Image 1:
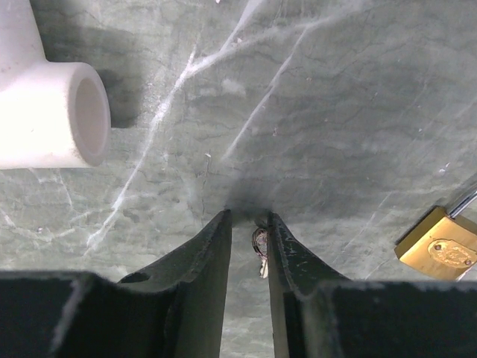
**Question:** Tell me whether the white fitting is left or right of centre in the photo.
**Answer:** left

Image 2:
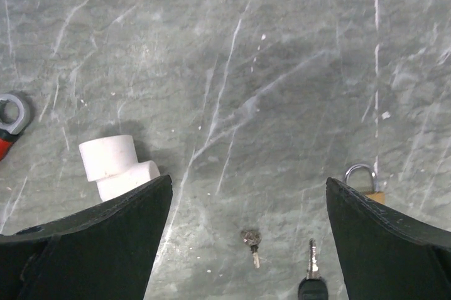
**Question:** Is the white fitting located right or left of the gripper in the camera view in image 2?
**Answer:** left

